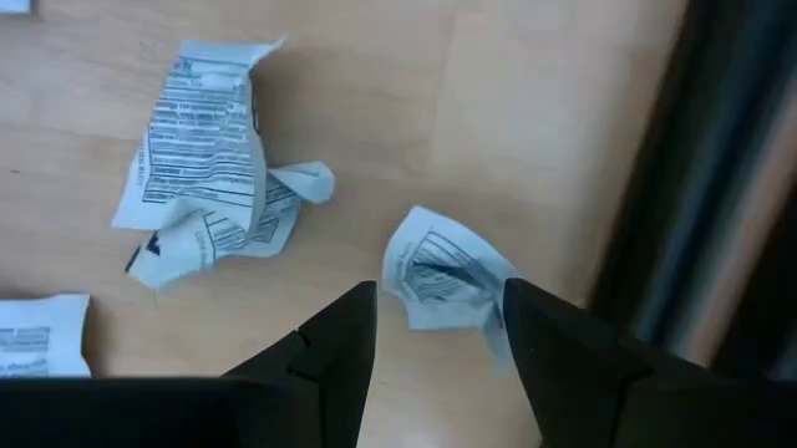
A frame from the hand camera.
Which side would I find the small white packet at <40, 321> on relative to my fingers, left or right? Tell me briefly.
Answer: I'm going with left.
